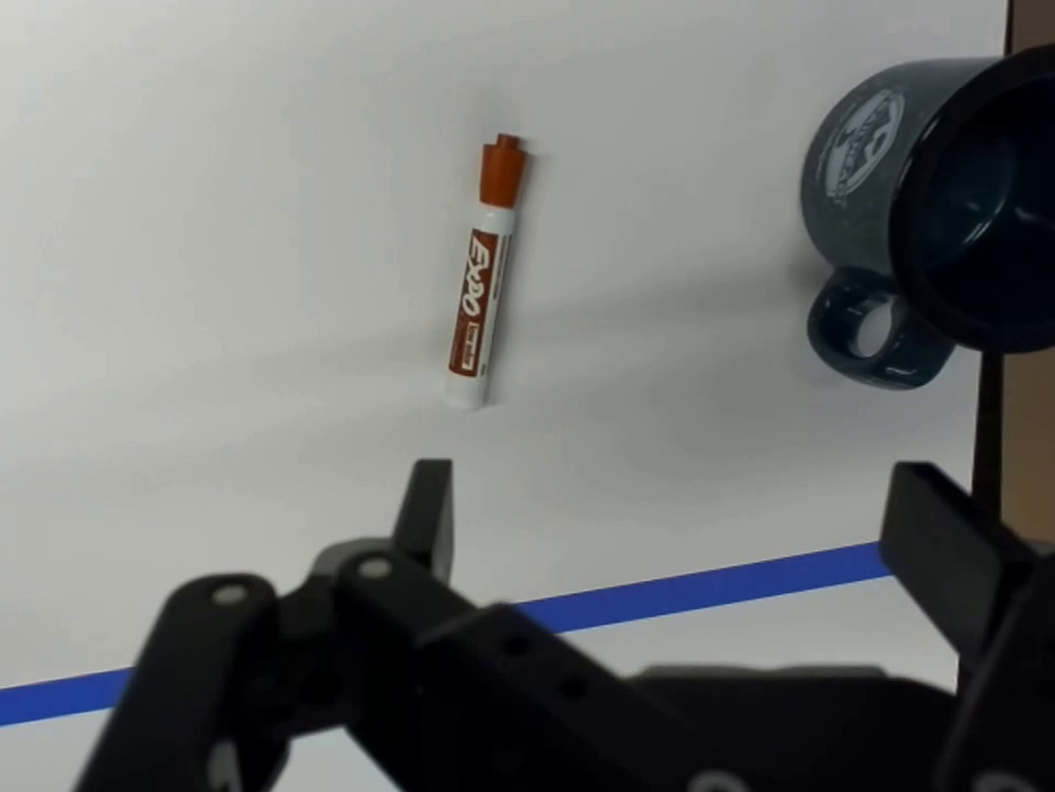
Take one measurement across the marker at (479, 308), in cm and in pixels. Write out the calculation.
Actual size: about 12.2 cm
Edge pixels: (463, 407), (508, 136)
Size in pixels = sqrt((508 - 463)^2 + (407 - 136)^2) = 275 px
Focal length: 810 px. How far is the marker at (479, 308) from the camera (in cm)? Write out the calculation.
Depth = focal length * actual size / size in pixels = 810 * 12.2 / 275 = 35.9 cm
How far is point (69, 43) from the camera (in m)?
0.312
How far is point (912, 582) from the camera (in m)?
0.149
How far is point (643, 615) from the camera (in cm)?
43.0
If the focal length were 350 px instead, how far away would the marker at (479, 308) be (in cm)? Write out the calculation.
Depth = focal length * actual size / size in pixels = 350 * 12.2 / 275 = 15.5 cm
